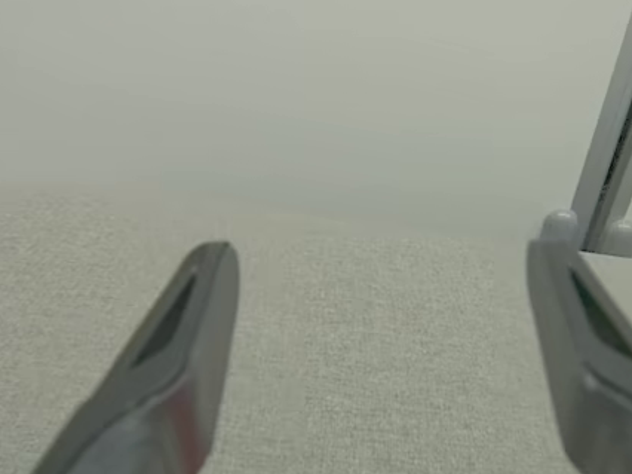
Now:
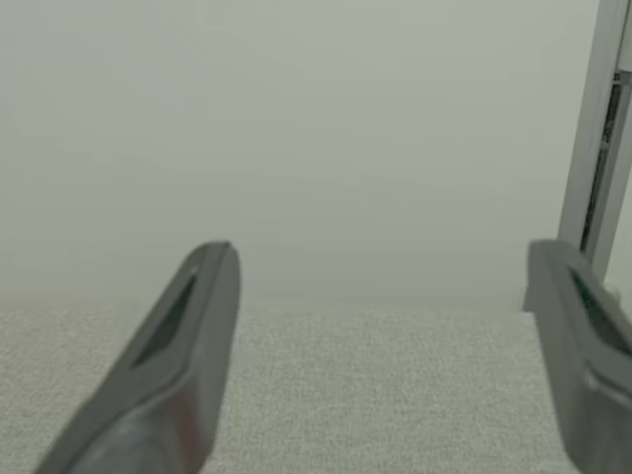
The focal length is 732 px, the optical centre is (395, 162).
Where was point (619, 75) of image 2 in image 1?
out of view
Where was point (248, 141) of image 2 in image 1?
[274, 47]
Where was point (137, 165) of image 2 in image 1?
[160, 62]
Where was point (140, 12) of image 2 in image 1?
out of view
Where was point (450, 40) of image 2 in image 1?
out of view
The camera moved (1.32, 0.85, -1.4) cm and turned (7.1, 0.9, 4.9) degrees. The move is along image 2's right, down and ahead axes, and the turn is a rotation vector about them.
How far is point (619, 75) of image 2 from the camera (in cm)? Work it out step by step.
In image 1: out of view, so can't triangulate
Depth by eye ≈ 77.5 cm
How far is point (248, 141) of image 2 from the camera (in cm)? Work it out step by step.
In image 1: (274, 47)
Lens distortion: small
With the camera's turn undone = (274, 47) rotated by (-7.1, -0.9, -4.9) degrees = (258, 149)
Parallax in x = 258 - 248 = 10 px
Pixels from centre = 258 - 395 = -137 px
Depth = (focal length * move right - pixels from centre * move ahead) / parallax = (732 * 1.32 - (-137) * (-1.4)) / 10 = (966.24 - 191.8) / 10 = 774.44 / 10 = 77.4 cm
